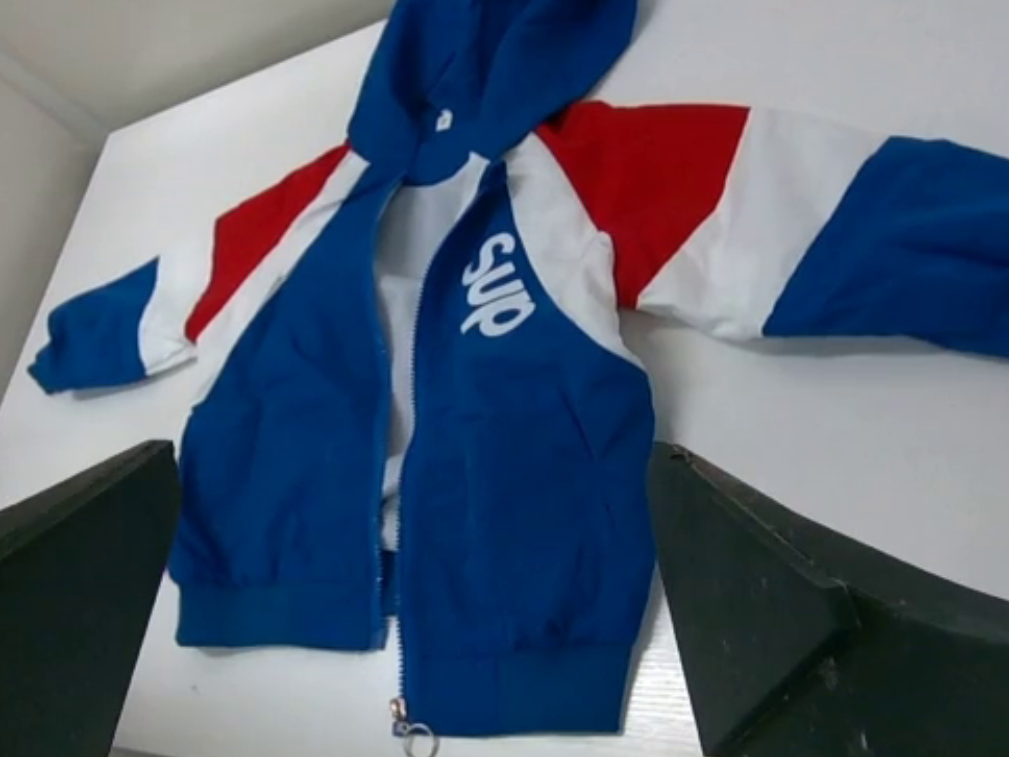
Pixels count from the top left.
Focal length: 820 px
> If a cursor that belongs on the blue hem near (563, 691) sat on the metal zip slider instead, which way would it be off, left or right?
left
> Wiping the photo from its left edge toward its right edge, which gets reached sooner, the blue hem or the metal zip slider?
the metal zip slider
